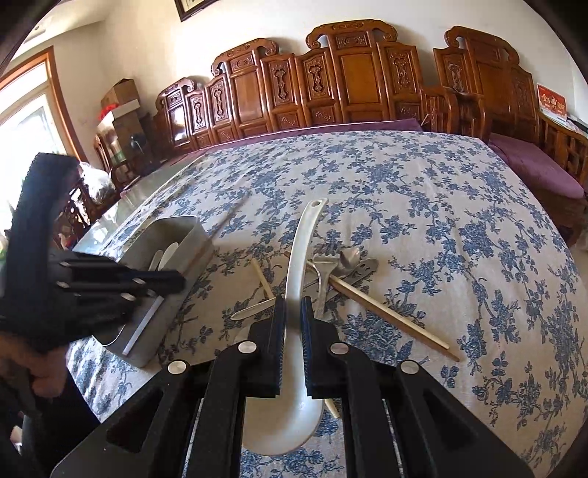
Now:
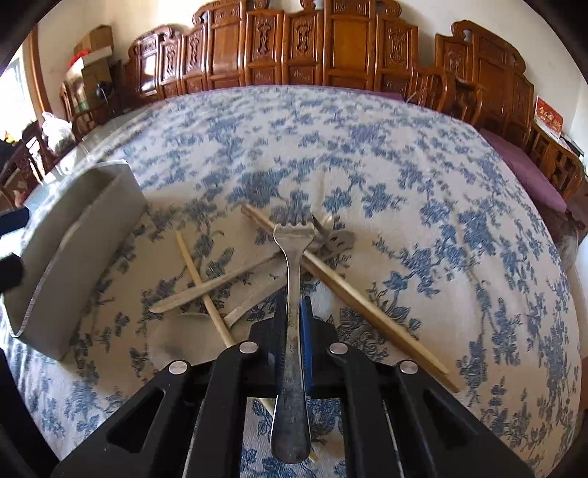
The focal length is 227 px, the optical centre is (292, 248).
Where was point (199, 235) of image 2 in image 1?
[263, 268]
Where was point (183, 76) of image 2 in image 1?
[213, 126]
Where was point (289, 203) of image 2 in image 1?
[326, 240]
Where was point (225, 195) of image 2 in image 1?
[278, 239]
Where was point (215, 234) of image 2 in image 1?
[275, 267]
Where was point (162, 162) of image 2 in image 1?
[219, 214]
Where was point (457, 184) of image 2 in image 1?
[460, 203]
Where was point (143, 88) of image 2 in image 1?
[176, 139]
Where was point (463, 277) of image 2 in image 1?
[461, 277]
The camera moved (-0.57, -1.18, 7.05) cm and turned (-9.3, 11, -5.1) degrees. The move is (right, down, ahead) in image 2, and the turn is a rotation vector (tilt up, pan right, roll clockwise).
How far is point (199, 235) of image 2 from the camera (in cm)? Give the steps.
Same point in image 1: (263, 268)
Lens distortion: too large to triangulate
Estimated depth ≈ 17.6 cm
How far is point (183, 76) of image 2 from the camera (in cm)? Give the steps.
Same point in image 1: (213, 126)
Lens distortion: too large to triangulate
Estimated depth ≈ 103.0 cm
